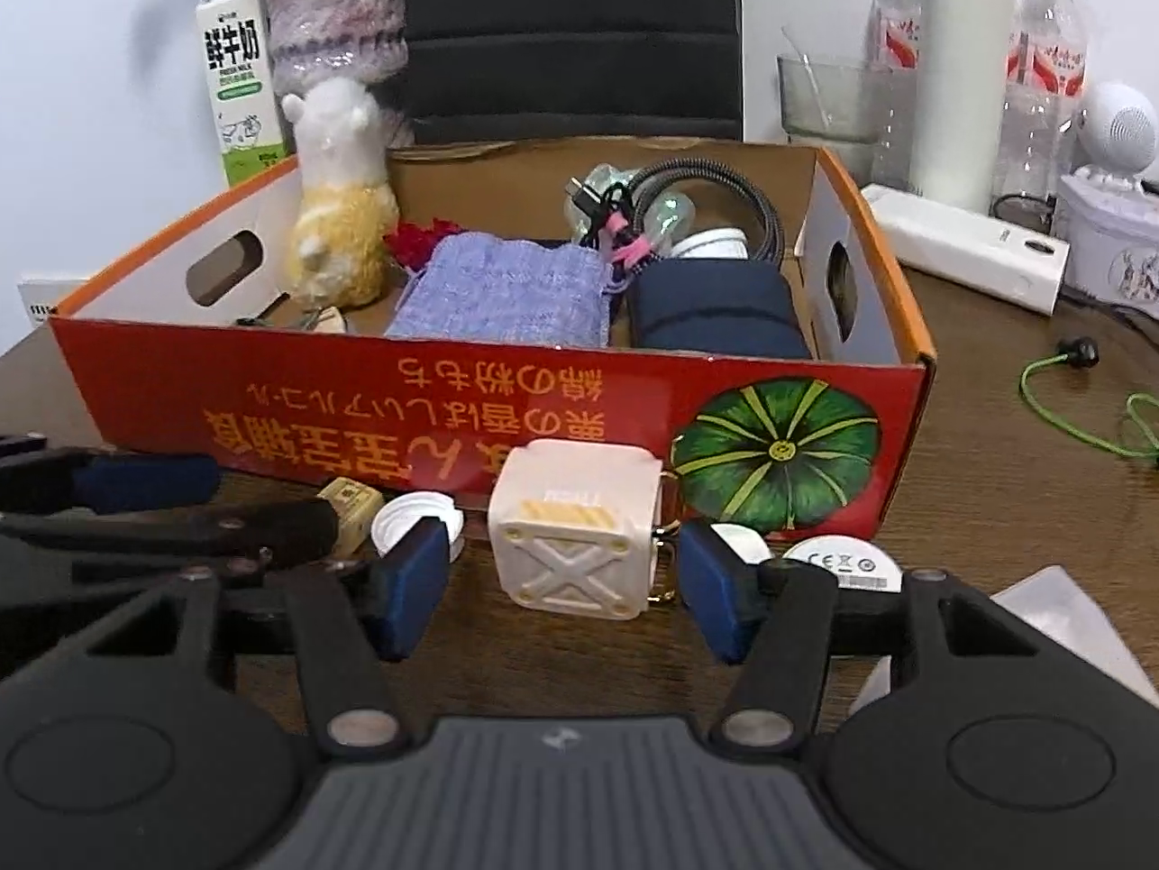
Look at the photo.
Operator: To correct an aim that landed on the cream cube at column 572, row 535 when the white flask was the target, which way in the image should it move, right or left?
Robot: right
Operator: Tracing a straight line with your finger from the cream cube at column 572, row 535 toward the white flask, do you move left or right?
Robot: right
